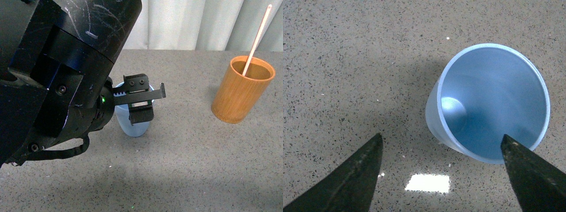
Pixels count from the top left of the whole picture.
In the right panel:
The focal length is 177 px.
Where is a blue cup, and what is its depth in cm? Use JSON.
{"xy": [491, 101], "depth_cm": 16.6}
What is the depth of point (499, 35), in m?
0.245
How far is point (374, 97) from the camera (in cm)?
19.9
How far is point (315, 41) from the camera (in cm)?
19.8
